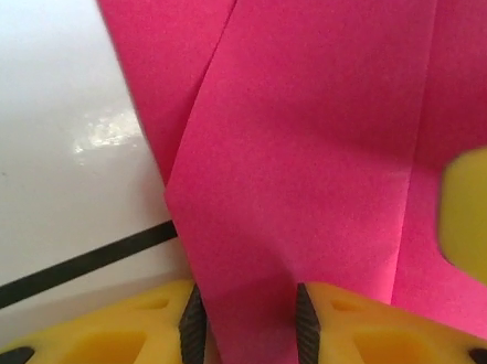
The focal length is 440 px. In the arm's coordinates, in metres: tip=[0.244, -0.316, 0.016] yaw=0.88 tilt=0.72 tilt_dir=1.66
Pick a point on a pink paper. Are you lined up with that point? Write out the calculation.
Pink paper: at (289, 181)
Spot straight below the gripper: (247, 299)
Offset right in the image ≈ 0.007 m
Offset up in the image ≈ 0.026 m
Image right, in the arm's axes = (cos(yaw), sin(yaw)) = (cos(0.88), sin(0.88)) = (0.637, 0.771)
Image up, in the arm's axes = (-sin(yaw), cos(yaw)) = (-0.771, 0.637)
Move = offset right × image right + offset up × image up = 0.007 × (0.637, 0.771) + 0.026 × (-0.771, 0.637) = (-0.016, 0.022) m
New position = tip + move = (0.244, -0.316) + (-0.016, 0.022) = (0.228, -0.294) m
Length of the move = √((-0.016)² + 0.022²) = 0.027 m
Lined up (within 0.02 m)? 0.027 ≥ 0.02, so no
